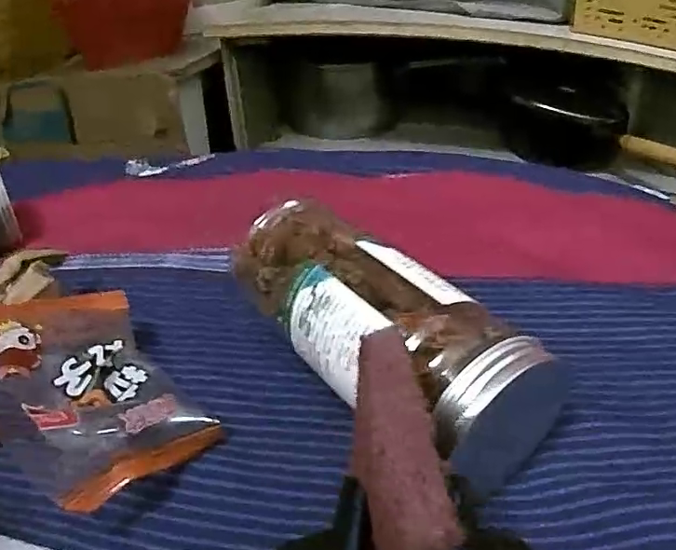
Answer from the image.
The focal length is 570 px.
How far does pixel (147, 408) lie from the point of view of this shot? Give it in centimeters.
In camera coordinates, pixel (147, 408) has a depth of 19.5 centimeters.
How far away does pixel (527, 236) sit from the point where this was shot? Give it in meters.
In camera coordinates, pixel (527, 236) has a depth of 0.303 meters.
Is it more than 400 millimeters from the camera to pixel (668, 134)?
yes
